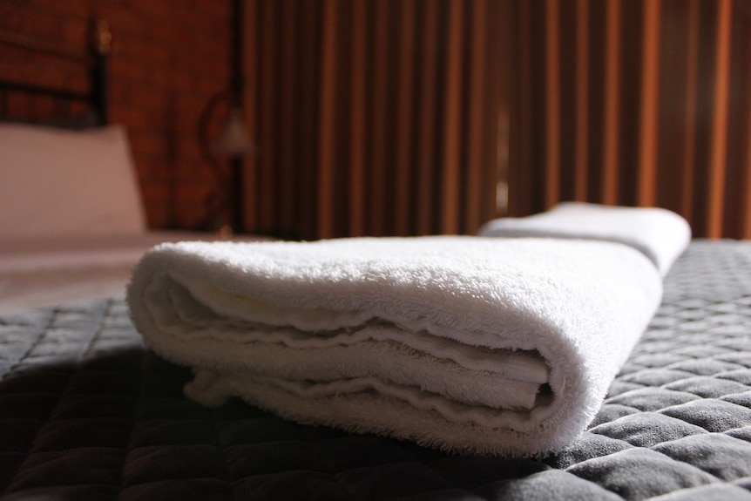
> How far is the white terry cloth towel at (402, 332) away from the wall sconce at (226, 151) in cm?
Around 107.3 centimeters.
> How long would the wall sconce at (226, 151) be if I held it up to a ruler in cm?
Around 28.0 centimeters.
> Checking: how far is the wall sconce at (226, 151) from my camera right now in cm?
Around 150.1 centimeters.
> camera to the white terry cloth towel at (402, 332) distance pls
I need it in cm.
Around 49.3 centimeters.
